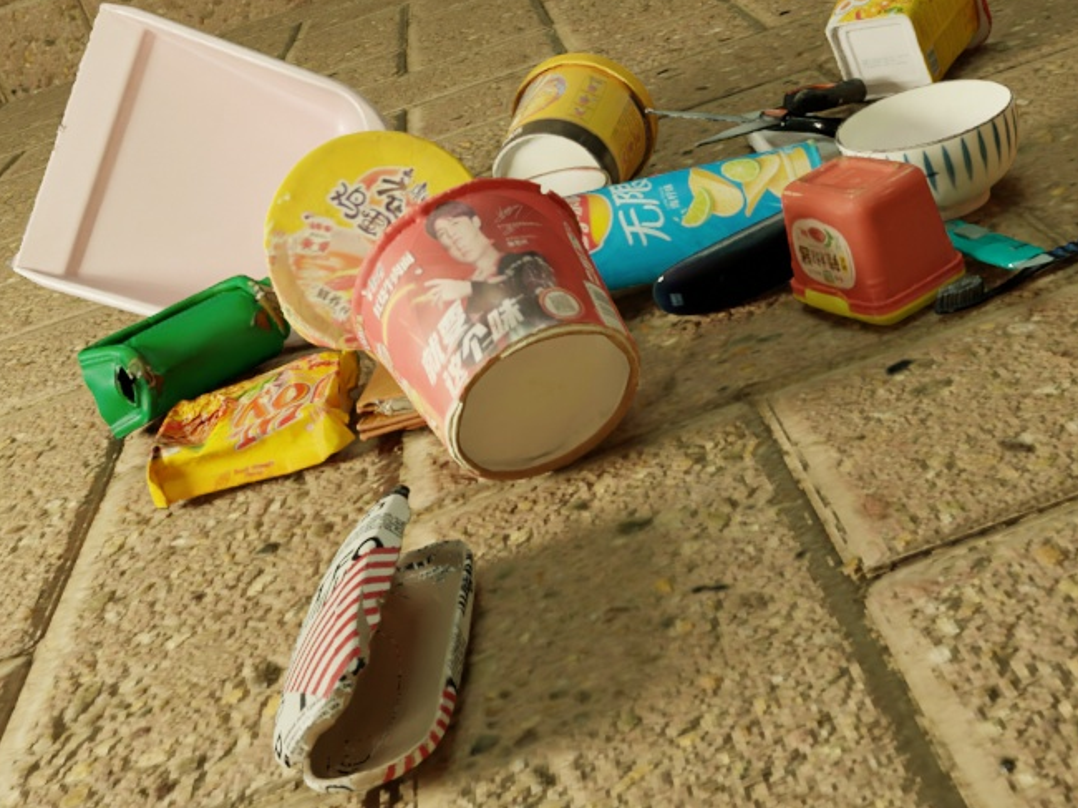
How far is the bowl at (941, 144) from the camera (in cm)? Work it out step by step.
Edge pixels: (836, 142), (1016, 142)
Real size across the line of sight ≈ 11.7 cm
Size in the image = 1016 − 836 = 180 px
Focal length ≈ 1520 px
Distance from the camera = focal length × real size / size in the image = 1520 × 11.7 / 180 = 98.8 cm
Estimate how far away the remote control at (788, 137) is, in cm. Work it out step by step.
Edge pixels: (743, 139), (834, 132)
Real size across the line of sight ≈ 7.0 cm
Size in the image = √((834 − 743)² + (139 − 132)²) = 91 px
Distance from the camera = focal length × real size / size in the image = 1520 × 7.0 / 91 = 116.9 cm
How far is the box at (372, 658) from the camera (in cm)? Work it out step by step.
Edge pixels: (407, 489), (308, 786)
Real size across the line of sight ≈ 13.5 cm
Size in the image = √((407 − 308)² + (786 − 489)²) = 313 px
Distance from the camera = focal length × real size / size in the image = 1520 × 13.5 / 313 = 65.6 cm
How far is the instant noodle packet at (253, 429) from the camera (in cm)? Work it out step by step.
Edge pixels: (148, 464), (352, 396)
Real size across the line of sight ≈ 13.3 cm
Size in the image = √((352 − 148)² + (464 − 396)²) = 215 px
Distance from the camera = focal length × real size / size in the image = 1520 × 13.3 / 215 = 94.0 cm
